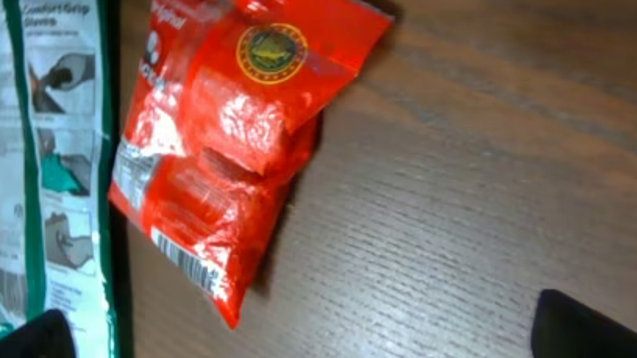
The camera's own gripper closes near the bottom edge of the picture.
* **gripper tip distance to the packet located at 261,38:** 5.6 inches
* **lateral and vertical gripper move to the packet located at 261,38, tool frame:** left: 0.5 inches and up: 1.2 inches
